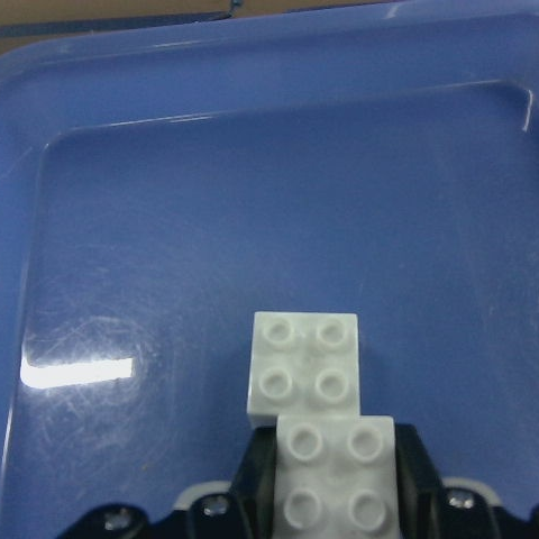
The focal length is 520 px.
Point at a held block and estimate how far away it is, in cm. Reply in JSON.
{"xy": [336, 477], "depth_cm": 13.3}
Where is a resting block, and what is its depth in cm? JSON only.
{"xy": [304, 364], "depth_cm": 15.2}
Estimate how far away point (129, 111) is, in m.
0.228
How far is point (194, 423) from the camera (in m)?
0.165
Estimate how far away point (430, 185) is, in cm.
21.0
